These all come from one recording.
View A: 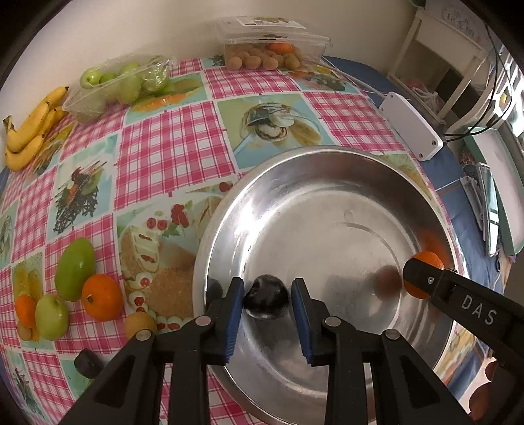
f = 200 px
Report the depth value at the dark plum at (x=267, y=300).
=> 0.109 m
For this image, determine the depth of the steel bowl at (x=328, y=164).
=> 0.160 m
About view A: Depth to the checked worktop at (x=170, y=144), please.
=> 0.179 m
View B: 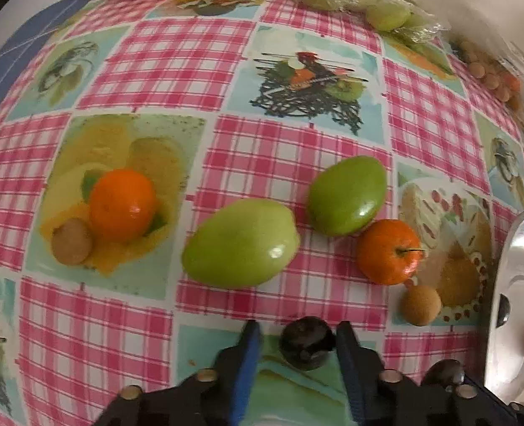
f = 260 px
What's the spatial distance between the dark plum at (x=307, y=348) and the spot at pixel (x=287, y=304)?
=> 0.029 m
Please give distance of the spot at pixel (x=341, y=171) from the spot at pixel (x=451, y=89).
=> 0.228 m
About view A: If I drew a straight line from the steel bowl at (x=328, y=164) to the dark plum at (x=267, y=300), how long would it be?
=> 0.120 m
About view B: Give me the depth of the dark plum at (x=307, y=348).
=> 0.104 m
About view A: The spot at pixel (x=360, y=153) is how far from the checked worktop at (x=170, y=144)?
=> 0.187 m
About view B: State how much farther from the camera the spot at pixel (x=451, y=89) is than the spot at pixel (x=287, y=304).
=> 0.081 m
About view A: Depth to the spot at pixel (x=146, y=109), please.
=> 0.196 m
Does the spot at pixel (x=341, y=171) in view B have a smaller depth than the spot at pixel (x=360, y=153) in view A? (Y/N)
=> Y
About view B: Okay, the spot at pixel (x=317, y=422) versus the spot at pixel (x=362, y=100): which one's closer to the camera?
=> the spot at pixel (x=317, y=422)
